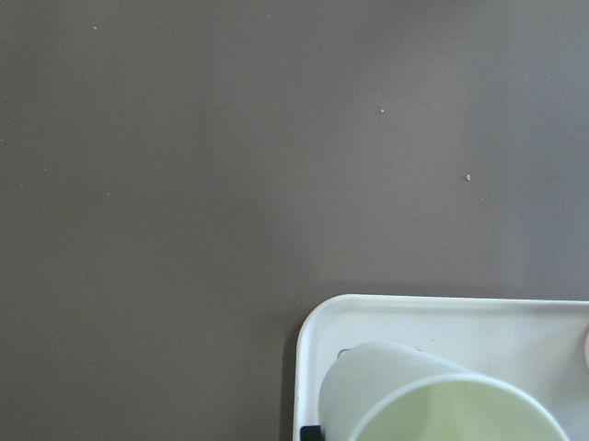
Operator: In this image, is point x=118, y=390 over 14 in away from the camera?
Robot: No
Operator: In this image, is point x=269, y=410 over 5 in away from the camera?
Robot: Yes
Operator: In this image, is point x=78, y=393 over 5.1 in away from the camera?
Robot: Yes
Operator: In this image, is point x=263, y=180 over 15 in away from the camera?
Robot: No
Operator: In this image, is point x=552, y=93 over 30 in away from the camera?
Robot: No
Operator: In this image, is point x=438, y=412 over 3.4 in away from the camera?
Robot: Yes
